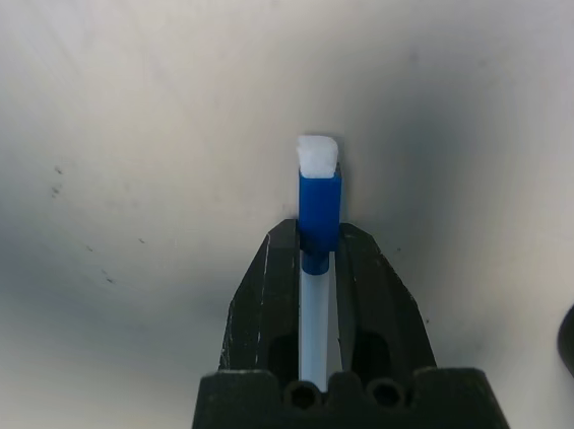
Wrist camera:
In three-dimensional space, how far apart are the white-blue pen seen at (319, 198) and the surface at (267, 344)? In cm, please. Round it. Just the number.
5
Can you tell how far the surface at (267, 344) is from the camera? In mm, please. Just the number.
78
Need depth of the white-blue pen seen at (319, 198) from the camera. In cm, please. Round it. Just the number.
11
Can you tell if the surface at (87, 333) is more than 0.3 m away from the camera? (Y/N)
N
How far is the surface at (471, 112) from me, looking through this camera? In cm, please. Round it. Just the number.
10
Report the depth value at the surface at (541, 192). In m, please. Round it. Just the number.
0.11
